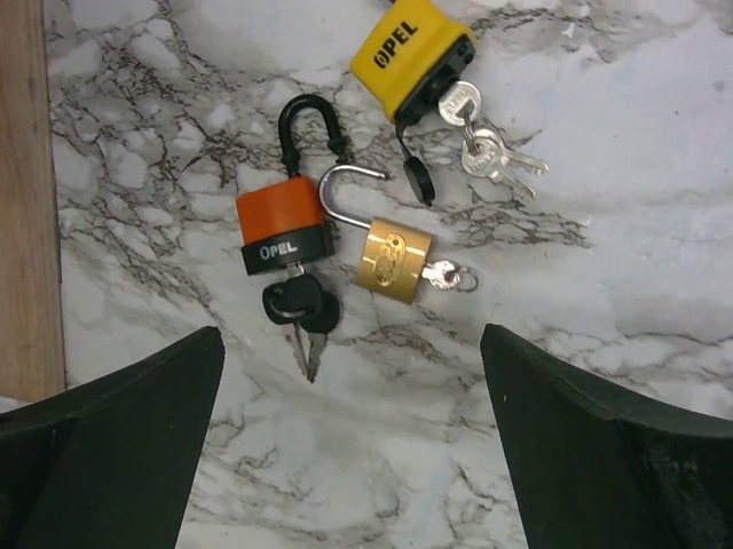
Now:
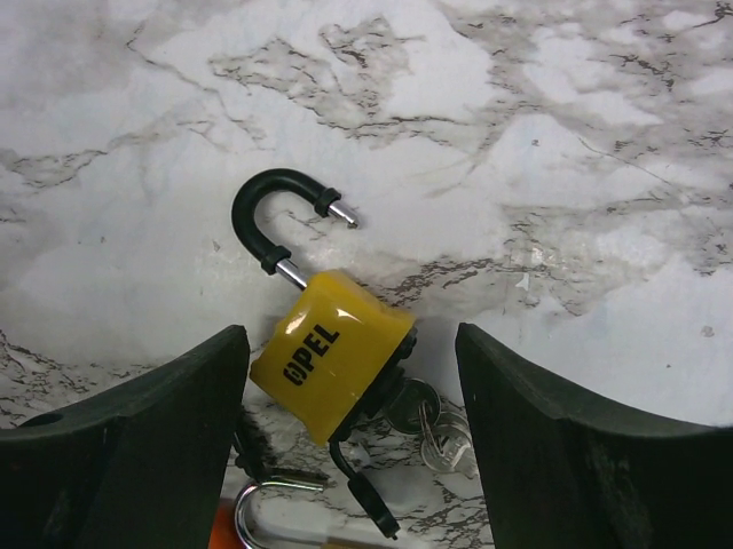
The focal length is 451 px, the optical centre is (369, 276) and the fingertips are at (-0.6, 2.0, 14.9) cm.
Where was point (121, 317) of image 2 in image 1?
[265, 37]
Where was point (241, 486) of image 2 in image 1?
[326, 169]
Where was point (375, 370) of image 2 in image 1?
[437, 55]
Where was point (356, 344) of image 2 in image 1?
[428, 37]
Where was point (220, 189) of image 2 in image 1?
out of view
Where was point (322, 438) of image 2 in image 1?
[392, 109]
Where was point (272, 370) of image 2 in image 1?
[366, 57]
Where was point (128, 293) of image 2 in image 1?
[272, 18]
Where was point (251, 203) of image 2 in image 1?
out of view
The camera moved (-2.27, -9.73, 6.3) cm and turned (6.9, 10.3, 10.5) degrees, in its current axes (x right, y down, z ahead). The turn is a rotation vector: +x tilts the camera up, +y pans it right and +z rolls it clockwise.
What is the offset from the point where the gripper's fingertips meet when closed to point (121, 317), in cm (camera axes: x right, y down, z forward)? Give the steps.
In image 1: (265, 37)
Lens distortion: small
With the camera's turn undone = (265, 37) rotated by (-6.9, -10.3, -10.5) degrees = (145, 119)
Parallax in y = 119 - 317 = -198 px
Pixels from centre = 119 - 276 = -157 px
Depth = (focal length * move down - pixels from centre * move ahead) / parallax = (451 * (-9.73) - (-157) * 6.3) / (-198) = (-4388.23 - (-989.1)) / (-198) = -3399.13 / (-198) = 17.2 cm
Right of the camera = (x - centre x) * depth / focal length = (121 - 369) * 17.2 / 451 = -9.5 cm
Down from the camera = (y - centre y) * depth / focal length = (317 - 276) * 17.2 / 451 = 1.6 cm
From the fingertips = (right, down, depth) - fingertips = (-9.5, 1.6, 17.2) - (-0.6, 2.0, 14.9) = (-8.9, -0.4, 2.3) cm
Is that point where the fingertips would close? no
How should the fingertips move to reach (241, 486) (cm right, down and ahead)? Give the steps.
In image 1: (326, 169)
Lens distortion: small
With the camera's turn undone = (326, 169) rotated by (-6.9, -10.3, -10.5) degrees = (230, 239)
Parallax in y = 239 - 486 = -247 px
Pixels from centre = 239 - 276 = -37 px
Depth = (focal length * move down - pixels from centre * move ahead) / parallax = (451 * (-9.73) - (-37) * 6.3) / (-247) = (-4388.23 - (-233.1)) / (-247) = -4155.13 / (-247) = 16.8 cm
Right of the camera = (x - centre x) * depth / focal length = (241 - 369) * 16.8 / 451 = -4.8 cm
Down from the camera = (y - centre y) * depth / focal length = (486 - 276) * 16.8 / 451 = 7.8 cm
From the fingertips = (right, down, depth) - fingertips = (-4.8, 7.8, 16.8) - (-0.6, 2.0, 14.9) = (-4.2, 5.8, 1.9) cm
Is that point where the fingertips would close? no
